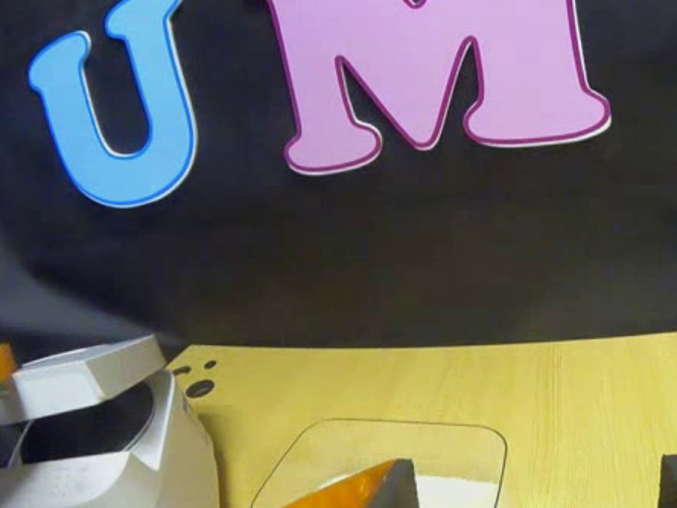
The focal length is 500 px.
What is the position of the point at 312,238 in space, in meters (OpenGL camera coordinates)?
(-0.034, 0.023, -0.631)

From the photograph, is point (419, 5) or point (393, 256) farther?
point (393, 256)

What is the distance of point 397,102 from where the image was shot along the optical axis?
1.575 feet

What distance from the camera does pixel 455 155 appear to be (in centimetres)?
50.4

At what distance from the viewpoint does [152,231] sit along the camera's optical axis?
708 millimetres

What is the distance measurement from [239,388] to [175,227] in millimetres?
293

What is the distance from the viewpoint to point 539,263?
1.851 ft

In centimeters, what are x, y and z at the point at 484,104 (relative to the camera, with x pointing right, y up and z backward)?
(13.8, 17.3, -45.4)

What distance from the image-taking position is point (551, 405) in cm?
51.5

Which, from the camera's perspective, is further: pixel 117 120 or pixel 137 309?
pixel 137 309

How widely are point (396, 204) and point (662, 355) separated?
1.364 ft

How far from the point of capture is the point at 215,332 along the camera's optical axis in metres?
0.84

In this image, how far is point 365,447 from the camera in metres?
0.45

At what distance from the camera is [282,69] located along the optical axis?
0.50 metres

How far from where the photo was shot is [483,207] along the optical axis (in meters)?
0.54

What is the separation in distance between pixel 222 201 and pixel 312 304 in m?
0.21

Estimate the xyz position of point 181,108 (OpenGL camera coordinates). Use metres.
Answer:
(-0.204, 0.191, -0.553)

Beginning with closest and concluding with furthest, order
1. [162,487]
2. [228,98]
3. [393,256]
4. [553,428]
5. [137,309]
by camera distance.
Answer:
[162,487], [553,428], [228,98], [393,256], [137,309]

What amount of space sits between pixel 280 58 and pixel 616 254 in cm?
47.6

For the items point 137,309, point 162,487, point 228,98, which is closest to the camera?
point 162,487

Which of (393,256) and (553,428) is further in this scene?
(393,256)

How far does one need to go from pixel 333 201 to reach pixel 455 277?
0.19 metres

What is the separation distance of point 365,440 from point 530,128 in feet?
1.28
